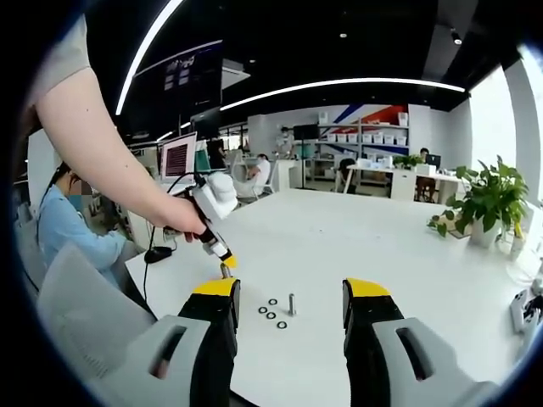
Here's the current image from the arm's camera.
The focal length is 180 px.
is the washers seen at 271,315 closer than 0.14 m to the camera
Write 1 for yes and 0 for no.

0

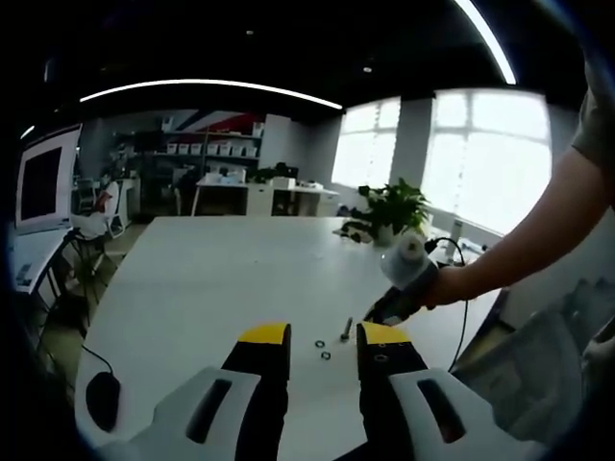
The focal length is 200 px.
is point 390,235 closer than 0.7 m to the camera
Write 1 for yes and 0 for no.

0

